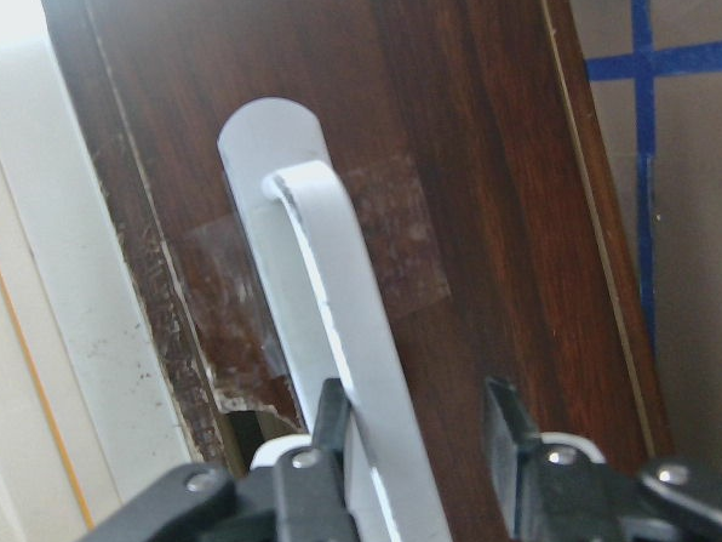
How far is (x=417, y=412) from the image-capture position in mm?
232

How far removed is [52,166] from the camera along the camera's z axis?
19.6 centimetres

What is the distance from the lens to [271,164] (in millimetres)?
160

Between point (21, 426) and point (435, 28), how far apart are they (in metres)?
0.213

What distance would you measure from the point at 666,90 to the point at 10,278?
247mm

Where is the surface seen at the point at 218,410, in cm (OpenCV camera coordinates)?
(-5.1, 5.0, 20.7)

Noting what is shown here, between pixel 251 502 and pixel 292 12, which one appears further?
pixel 292 12

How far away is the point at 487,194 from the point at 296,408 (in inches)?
4.60

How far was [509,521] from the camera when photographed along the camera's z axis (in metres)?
0.127

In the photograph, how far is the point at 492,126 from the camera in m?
0.237

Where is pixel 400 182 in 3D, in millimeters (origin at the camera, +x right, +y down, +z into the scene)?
(16, -35, 226)

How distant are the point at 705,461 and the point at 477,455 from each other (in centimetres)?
10.9

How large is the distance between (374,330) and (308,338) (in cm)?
3.6

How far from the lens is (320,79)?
21.5 centimetres

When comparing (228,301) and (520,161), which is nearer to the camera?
(228,301)

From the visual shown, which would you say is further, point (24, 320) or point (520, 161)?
point (520, 161)

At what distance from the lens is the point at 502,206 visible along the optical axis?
0.239m

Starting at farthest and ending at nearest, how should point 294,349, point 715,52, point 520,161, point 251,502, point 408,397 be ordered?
point 520,161 > point 715,52 > point 294,349 > point 408,397 > point 251,502

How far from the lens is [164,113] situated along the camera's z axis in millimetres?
200

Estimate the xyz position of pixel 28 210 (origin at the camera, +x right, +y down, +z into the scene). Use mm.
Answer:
(-113, -21, 195)

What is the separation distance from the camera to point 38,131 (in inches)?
7.67

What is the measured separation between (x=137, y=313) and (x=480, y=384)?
0.139 m

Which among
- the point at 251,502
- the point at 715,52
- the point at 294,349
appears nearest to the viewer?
the point at 251,502
